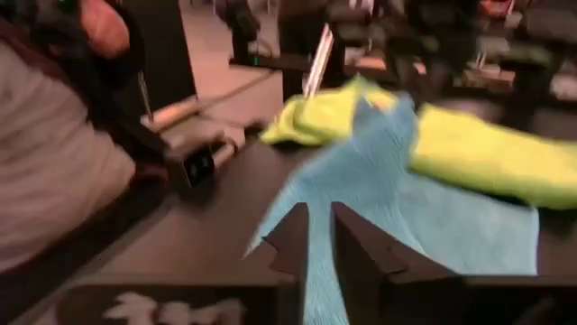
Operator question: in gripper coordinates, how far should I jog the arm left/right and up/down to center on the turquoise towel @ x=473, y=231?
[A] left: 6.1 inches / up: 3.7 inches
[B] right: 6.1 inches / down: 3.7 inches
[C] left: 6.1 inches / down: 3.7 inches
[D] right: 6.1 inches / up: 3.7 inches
[B] right: 6.1 inches / down: 3.7 inches
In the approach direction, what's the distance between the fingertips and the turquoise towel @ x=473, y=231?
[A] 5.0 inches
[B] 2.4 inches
[A] 5.0 inches
